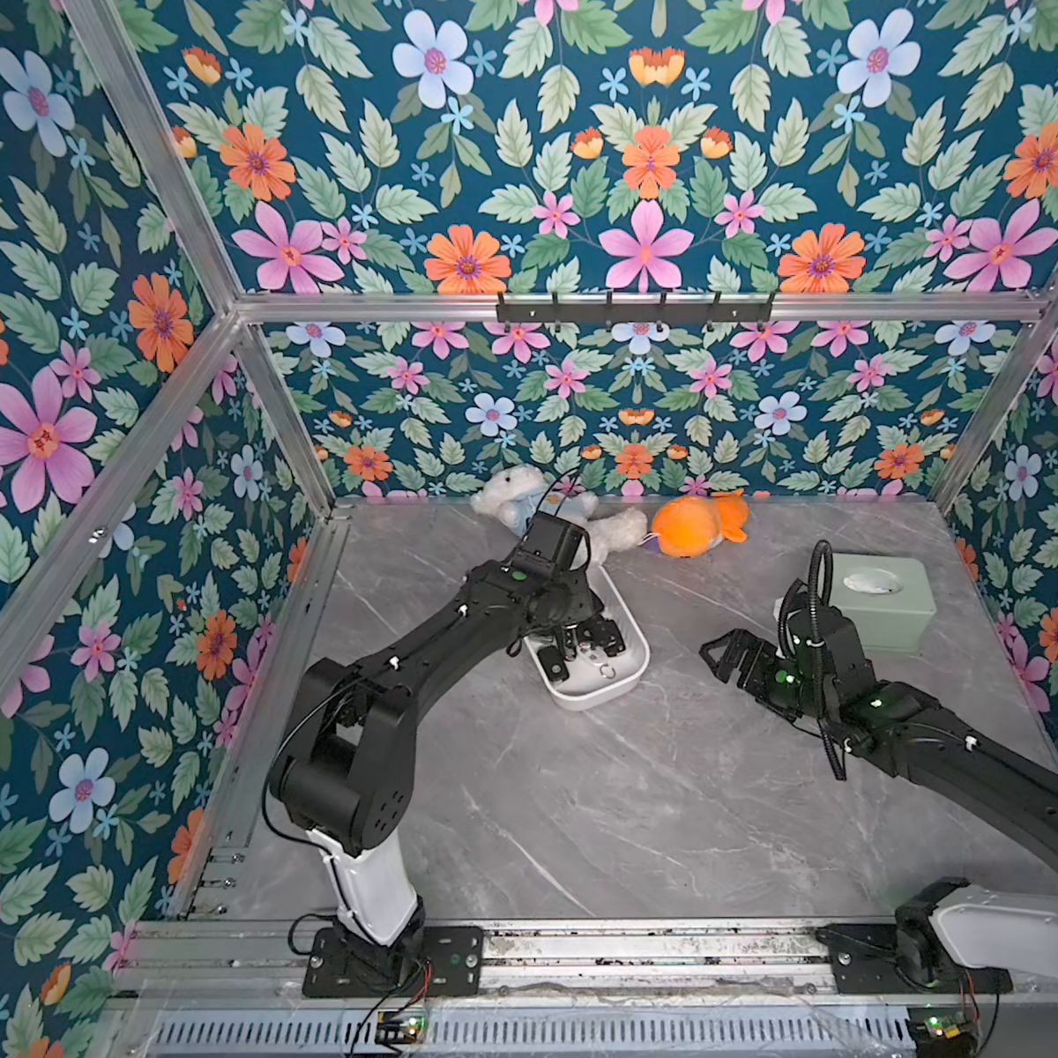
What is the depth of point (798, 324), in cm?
99.2
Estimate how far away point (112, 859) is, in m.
0.752
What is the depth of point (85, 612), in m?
0.715
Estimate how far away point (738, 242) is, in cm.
89.0
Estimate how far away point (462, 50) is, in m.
0.719
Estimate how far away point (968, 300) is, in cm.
95.2
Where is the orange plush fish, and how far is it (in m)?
(687, 526), 1.091 m
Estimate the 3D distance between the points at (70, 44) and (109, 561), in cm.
55.2
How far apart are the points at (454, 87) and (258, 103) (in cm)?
23.5
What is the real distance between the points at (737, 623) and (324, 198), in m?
0.846
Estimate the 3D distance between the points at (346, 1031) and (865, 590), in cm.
88.2
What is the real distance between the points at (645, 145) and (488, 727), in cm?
80.0
